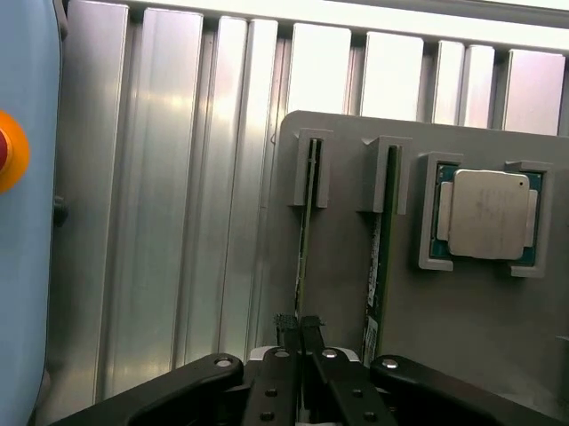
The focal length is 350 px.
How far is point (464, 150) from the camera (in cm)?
18.3
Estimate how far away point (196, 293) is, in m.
0.19
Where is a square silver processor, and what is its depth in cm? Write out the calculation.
Pixel: (491, 200)
Endpoints: (485, 258), (492, 171)
Apparent size = √((492 − 485)² + (258 − 171)²) = 87 px
Actual size ≈ 4.3 cm
Depth = focal length × actual size ÷ apparent size = 350 × 4.3 ÷ 87 = 17.3 cm
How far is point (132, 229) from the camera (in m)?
0.19
